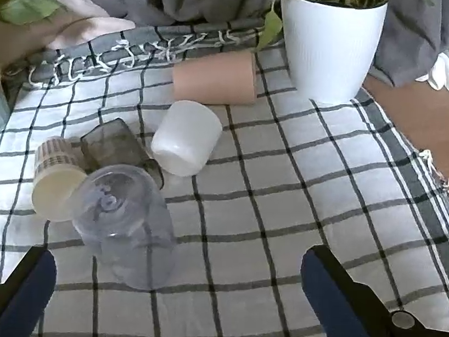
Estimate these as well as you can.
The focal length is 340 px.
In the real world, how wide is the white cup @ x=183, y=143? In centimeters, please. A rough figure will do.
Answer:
6
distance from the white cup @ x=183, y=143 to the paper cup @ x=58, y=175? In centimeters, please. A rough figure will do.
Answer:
14
